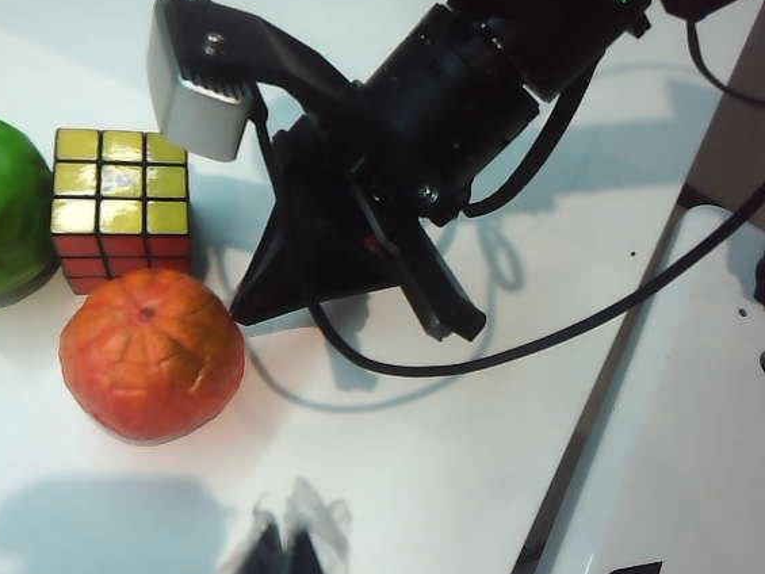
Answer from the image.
<question>After applying np.flipud to the image, which would appear higher, the orange fruit at (152,345) or the cube at (119,186)?
[1] the cube
[2] the orange fruit</question>
<answer>2</answer>
<question>Suppose the image is cut in two down the middle and only the left piece is saved. Is the cube at (119,186) in the saved piece?
[1] yes
[2] no</question>
<answer>1</answer>
<question>Taking the cube at (119,186) as zero, is the gripper's sideways error toward the camera's left or right?
[1] left
[2] right</question>
<answer>2</answer>
